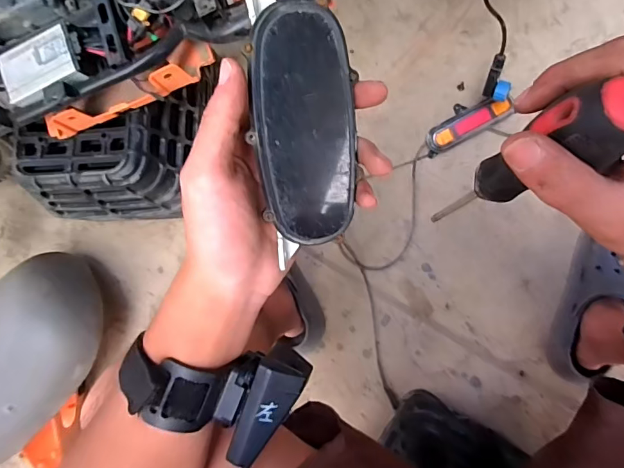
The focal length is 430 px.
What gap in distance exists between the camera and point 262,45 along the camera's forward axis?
206 mm

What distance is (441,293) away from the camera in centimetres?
71.1

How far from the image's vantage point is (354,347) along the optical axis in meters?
0.741

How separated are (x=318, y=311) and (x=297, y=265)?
87 millimetres

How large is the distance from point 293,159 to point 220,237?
5.5cm

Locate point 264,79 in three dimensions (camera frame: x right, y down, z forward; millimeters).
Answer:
(-23, -77, 211)

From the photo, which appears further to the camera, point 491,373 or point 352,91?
point 491,373

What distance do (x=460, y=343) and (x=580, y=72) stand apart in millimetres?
612

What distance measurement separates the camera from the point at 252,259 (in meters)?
0.241

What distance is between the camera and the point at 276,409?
0.880 ft

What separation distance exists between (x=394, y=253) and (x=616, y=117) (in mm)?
598

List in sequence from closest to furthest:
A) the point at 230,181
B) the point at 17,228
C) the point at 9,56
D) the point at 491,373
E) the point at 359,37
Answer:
the point at 230,181 < the point at 9,56 < the point at 491,373 < the point at 359,37 < the point at 17,228

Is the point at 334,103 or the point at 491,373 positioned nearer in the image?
the point at 334,103

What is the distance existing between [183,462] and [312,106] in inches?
8.49

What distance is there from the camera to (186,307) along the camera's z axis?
9.66 inches

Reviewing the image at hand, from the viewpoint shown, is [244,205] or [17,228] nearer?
[244,205]

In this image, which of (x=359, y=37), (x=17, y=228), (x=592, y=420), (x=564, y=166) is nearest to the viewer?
(x=564, y=166)

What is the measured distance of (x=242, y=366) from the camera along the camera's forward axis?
0.274 m

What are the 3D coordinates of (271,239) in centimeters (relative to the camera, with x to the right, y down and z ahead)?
(-2.3, 0.3, 25.8)

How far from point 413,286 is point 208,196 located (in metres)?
0.568

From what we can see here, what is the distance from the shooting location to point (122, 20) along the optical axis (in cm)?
53.6

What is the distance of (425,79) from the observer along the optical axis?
0.734m

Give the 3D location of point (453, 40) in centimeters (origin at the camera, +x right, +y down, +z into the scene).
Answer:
(25.4, -34.6, 72.3)
